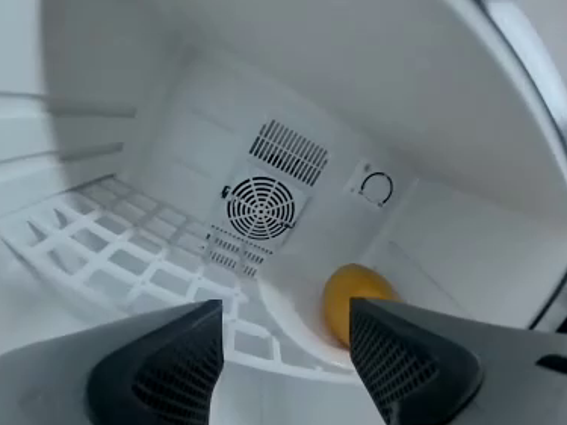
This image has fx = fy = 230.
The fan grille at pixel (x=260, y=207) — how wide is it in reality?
Around 8 cm.
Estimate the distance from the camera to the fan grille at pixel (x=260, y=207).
Around 26 cm.
